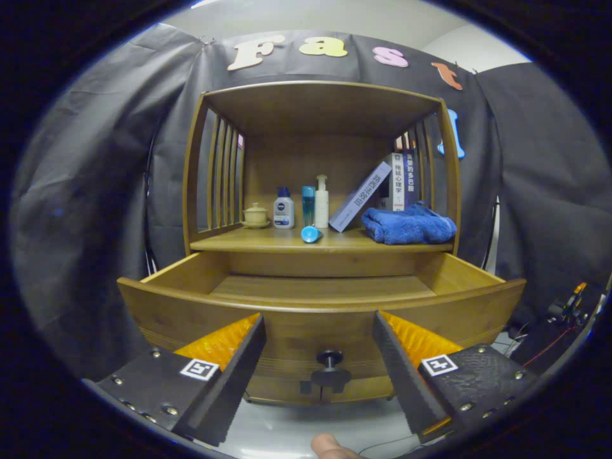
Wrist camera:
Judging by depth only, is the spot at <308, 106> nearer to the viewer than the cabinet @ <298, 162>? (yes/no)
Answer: Yes.
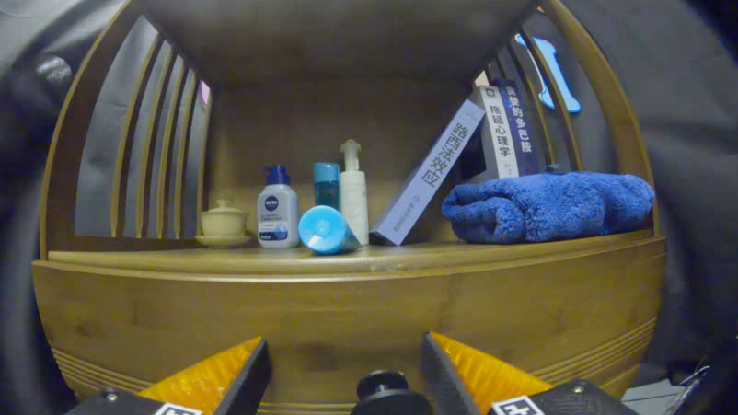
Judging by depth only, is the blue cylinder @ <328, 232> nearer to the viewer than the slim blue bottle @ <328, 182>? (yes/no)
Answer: Yes.
